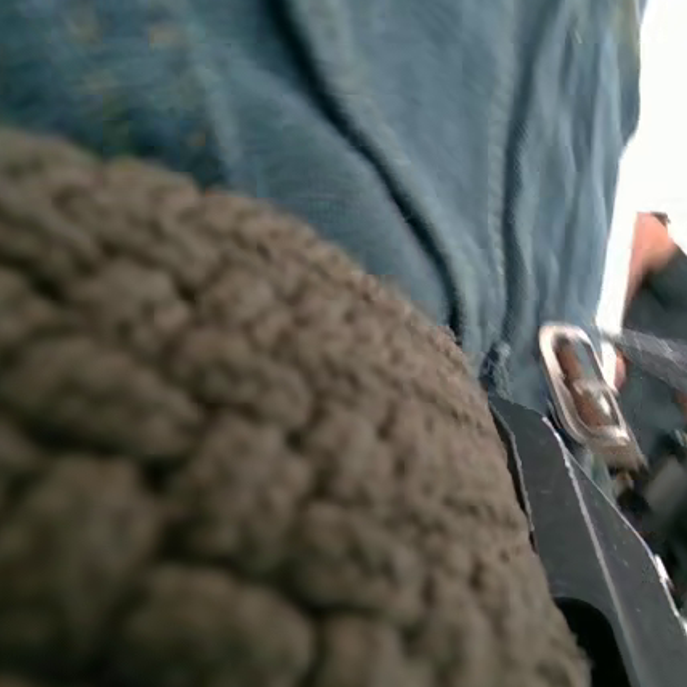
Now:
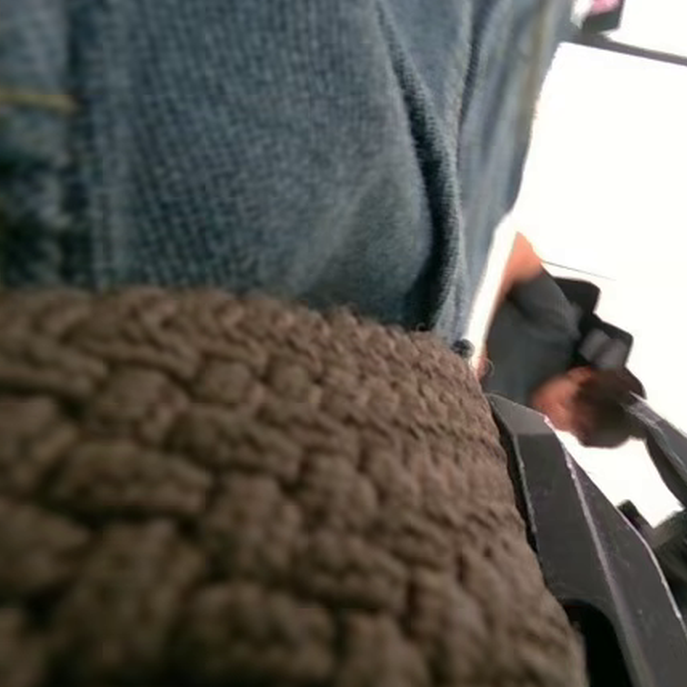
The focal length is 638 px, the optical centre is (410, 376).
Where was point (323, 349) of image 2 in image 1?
moved
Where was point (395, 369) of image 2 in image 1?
moved
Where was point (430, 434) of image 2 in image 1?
moved
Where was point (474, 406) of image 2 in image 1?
on the gripper
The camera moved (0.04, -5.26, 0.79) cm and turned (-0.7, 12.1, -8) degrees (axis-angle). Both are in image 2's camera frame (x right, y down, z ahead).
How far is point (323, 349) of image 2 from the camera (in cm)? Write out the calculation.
Match in image 1: it moved, so can't triangulate
Depth by eye ≈ 6.9 cm
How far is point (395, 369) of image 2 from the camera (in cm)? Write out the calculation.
Match in image 1: it moved, so can't triangulate
Depth by eye ≈ 7.0 cm
